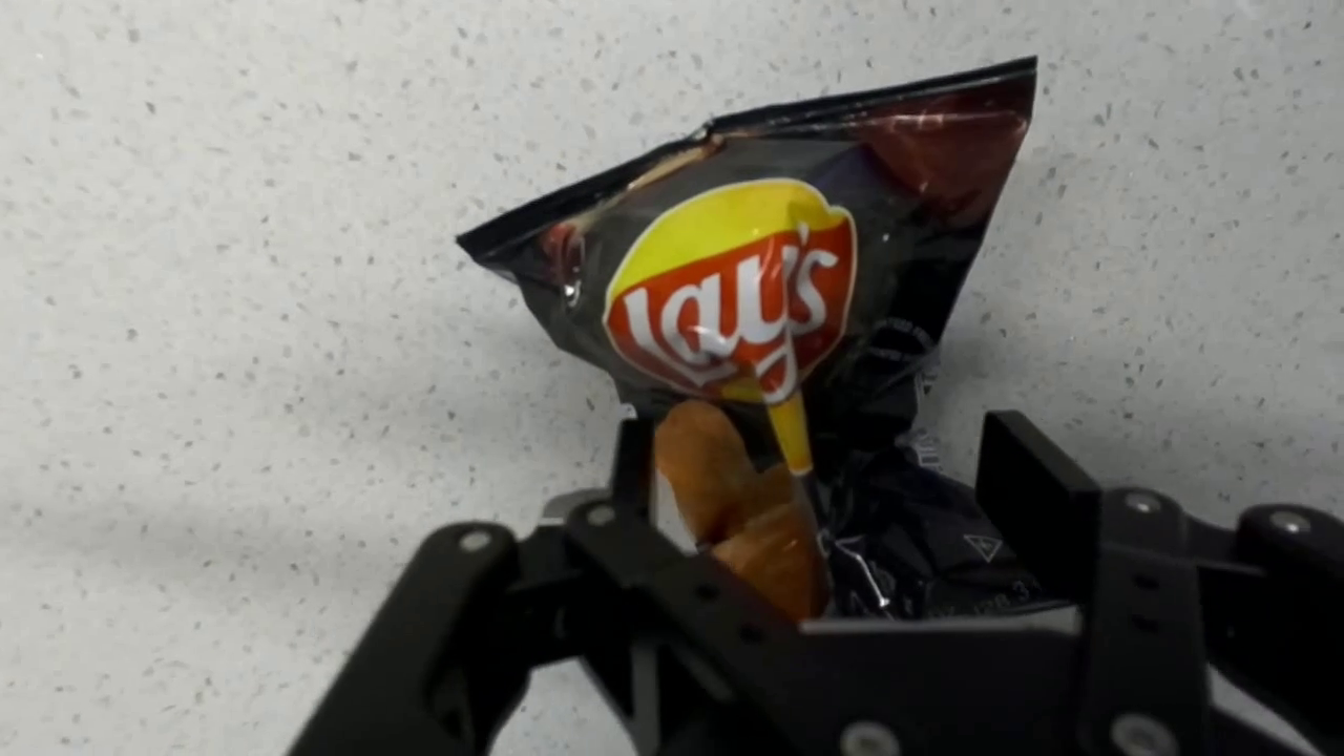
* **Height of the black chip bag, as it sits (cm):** 7.2
